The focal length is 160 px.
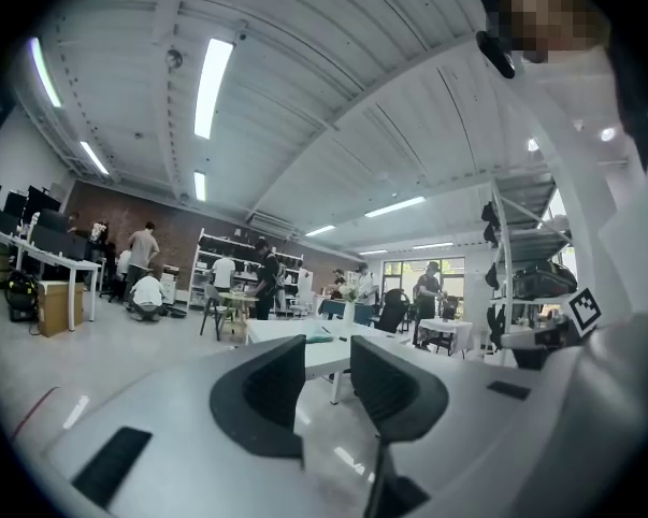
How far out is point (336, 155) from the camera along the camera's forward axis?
7.150 feet

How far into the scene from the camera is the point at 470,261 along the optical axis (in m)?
4.181

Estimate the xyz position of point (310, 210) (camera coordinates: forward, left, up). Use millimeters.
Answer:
(4058, 361, 1255)

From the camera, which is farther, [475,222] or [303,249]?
[303,249]

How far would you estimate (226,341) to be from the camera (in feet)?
6.975

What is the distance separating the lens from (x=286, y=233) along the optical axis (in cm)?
504.8

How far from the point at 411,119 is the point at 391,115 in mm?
236

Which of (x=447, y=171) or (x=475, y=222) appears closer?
(x=447, y=171)

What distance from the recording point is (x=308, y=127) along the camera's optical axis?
1.733m

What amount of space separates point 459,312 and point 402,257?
266.5 centimetres

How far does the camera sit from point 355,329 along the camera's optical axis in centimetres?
102.3

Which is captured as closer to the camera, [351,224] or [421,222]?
[421,222]

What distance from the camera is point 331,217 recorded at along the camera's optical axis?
171.70 inches

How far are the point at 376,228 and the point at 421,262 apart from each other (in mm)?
1926

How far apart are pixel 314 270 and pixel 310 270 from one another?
15.5cm

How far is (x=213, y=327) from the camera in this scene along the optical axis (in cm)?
255.3

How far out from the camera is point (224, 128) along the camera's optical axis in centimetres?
170.7

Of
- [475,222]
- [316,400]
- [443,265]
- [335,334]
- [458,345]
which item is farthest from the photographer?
[443,265]

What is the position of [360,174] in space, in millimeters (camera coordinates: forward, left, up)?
(2534, -612, 1435)

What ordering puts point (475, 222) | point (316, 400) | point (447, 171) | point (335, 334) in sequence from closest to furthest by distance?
point (335, 334)
point (316, 400)
point (447, 171)
point (475, 222)

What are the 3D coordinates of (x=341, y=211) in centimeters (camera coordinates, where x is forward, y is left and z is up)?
(392.8, -42.4, 119.2)

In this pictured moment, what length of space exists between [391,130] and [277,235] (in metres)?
4.273

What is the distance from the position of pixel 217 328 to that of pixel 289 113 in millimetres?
3053
